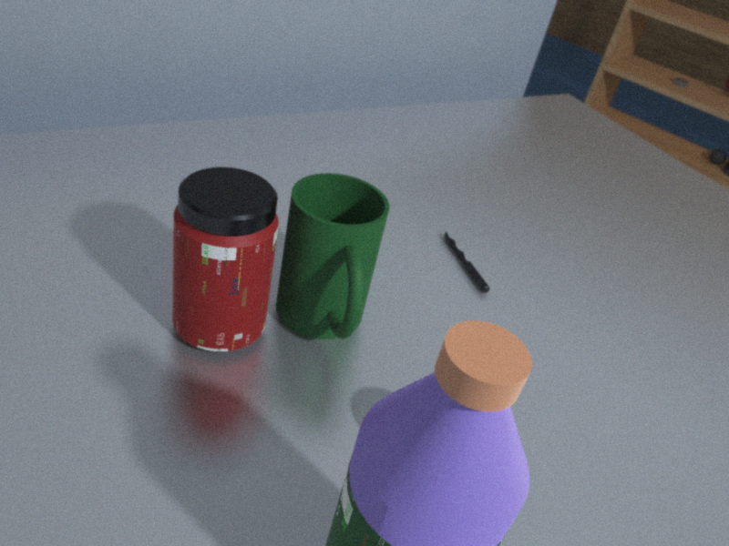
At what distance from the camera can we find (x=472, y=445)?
217mm

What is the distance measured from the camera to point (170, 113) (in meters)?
0.79

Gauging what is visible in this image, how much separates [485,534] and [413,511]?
0.03m

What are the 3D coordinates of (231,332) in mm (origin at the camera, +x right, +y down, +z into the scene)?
(-89, 40, 426)

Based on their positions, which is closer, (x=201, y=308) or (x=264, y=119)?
(x=201, y=308)

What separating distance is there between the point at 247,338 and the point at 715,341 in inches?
16.02

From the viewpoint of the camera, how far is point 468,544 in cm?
22.6

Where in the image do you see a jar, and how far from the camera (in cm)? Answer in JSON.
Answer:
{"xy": [223, 257], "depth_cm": 38.6}

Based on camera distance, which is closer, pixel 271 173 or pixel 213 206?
pixel 213 206

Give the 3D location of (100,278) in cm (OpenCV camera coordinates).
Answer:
(-19.6, 0.4, 47.7)

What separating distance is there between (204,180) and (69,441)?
17.1cm

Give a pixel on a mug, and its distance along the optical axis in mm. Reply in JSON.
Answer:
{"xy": [329, 253], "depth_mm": 423}

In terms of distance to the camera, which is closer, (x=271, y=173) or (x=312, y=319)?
(x=312, y=319)

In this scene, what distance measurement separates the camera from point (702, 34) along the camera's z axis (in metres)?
1.59

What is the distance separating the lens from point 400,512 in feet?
0.73

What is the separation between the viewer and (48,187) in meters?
0.55

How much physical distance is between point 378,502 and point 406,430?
28 mm

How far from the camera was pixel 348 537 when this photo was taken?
0.26m

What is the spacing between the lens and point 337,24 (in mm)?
830
